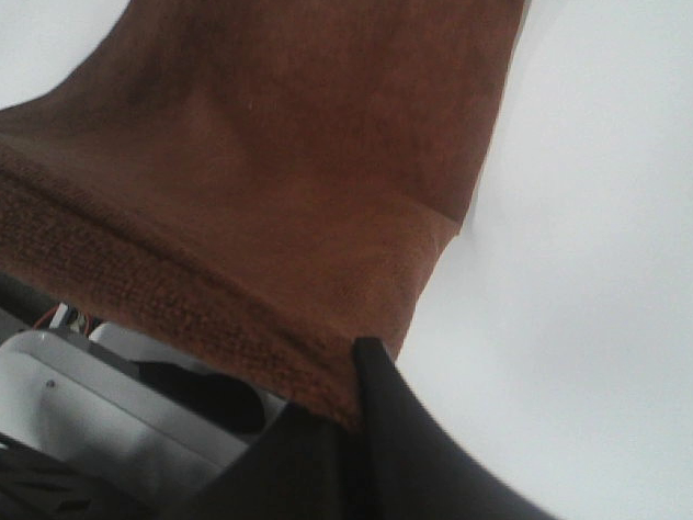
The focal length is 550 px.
**what is distance of the spot at pixel [22, 438] to the camera
Answer in a sentence.**
The distance between the lens and the spot at pixel [22, 438] is 63.2 cm.

**Estimate depth: the spot at pixel [622, 331]. Answer in a sentence.**
The z-distance from the camera to the spot at pixel [622, 331] is 34.3 cm.

**Camera distance of the spot at pixel [293, 472]? Answer in a sentence.**
The camera is separated from the spot at pixel [293, 472] by 7.1 cm.

**What's the z-distance of the spot at pixel [591, 272] from the camera? Answer in a sentence.**
Looking through the camera, the spot at pixel [591, 272] is about 35.0 cm away.

**the spot at pixel [242, 497] further from lens than the spot at pixel [513, 301]**
nope

